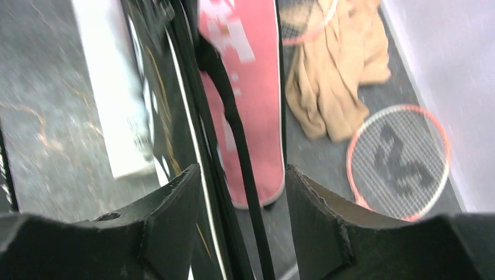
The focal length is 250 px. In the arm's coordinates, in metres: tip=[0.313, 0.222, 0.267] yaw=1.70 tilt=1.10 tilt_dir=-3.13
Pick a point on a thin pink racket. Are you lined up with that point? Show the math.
Thin pink racket: at (306, 14)
Going straight down, the gripper lands at: (207, 182)
Offset right in the picture ≈ 0.161 m
Offset up in the picture ≈ 0.293 m
Picture right, in the arm's axes = (cos(yaw), sin(yaw)) = (cos(1.70), sin(1.70)) = (-0.129, 0.992)
Picture up, in the arm's axes = (-sin(yaw), cos(yaw)) = (-0.992, -0.129)
Move = offset right × picture right + offset up × picture up = 0.161 × (-0.129, 0.992) + 0.293 × (-0.992, -0.129) = (-0.311, 0.122) m
Target = tip + move = (0.313, 0.222) + (-0.311, 0.122) = (0.002, 0.344) m
Distance to move = √((-0.311)² + 0.122²) = 0.334 m
Lined up (within 0.02 m)? 0.334 ≥ 0.02, so no
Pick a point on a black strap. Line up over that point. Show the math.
Black strap: at (210, 64)
Going straight down, the gripper lands at: (207, 182)
Offset right in the picture ≈ -0.018 m
Offset up in the picture ≈ 0.087 m
Picture right, in the arm's axes = (cos(yaw), sin(yaw)) = (cos(1.70), sin(1.70)) = (-0.129, 0.992)
Picture up, in the arm's axes = (-sin(yaw), cos(yaw)) = (-0.992, -0.129)
Move = offset right × picture right + offset up × picture up = -0.018 × (-0.129, 0.992) + 0.087 × (-0.992, -0.129) = (-0.084, -0.029) m
Target = tip + move = (0.313, 0.222) + (-0.084, -0.029) = (0.229, 0.193) m
Distance to move = √((-0.084)² + (-0.029)²) = 0.089 m
Lined up before moving (within 0.02 m)? 0.089 ≥ 0.02, so no
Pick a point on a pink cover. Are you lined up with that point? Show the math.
Pink cover: at (237, 21)
Going straight down, the gripper lands at: (207, 182)
Offset right in the picture ≈ 0.039 m
Offset up in the picture ≈ 0.264 m
Picture right, in the arm's axes = (cos(yaw), sin(yaw)) = (cos(1.70), sin(1.70)) = (-0.129, 0.992)
Picture up, in the arm's axes = (-sin(yaw), cos(yaw)) = (-0.992, -0.129)
Move = offset right × picture right + offset up × picture up = 0.039 × (-0.129, 0.992) + 0.264 × (-0.992, -0.129) = (-0.267, 0.005) m
Target = tip + move = (0.313, 0.222) + (-0.267, 0.005) = (0.046, 0.227) m
Distance to move = √((-0.267)² + 0.005²) = 0.267 m
Lined up (within 0.02 m)? 0.267 ≥ 0.02, so no
